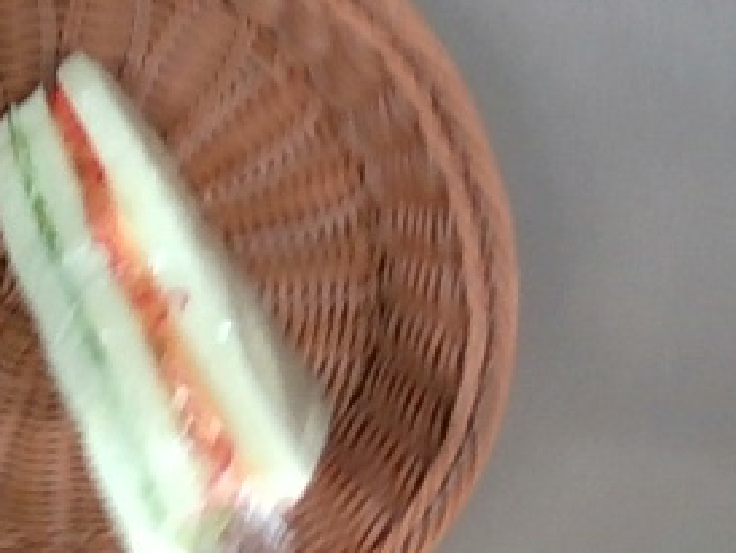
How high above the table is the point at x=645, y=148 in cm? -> roughly 0.0 centimetres
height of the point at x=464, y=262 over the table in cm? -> roughly 5.7 centimetres
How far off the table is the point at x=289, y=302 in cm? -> roughly 1.8 centimetres
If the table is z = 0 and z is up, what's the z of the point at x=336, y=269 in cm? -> roughly 1.6 centimetres
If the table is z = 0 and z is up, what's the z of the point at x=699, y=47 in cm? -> roughly 0.0 centimetres
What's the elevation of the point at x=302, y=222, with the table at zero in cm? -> roughly 1.8 centimetres
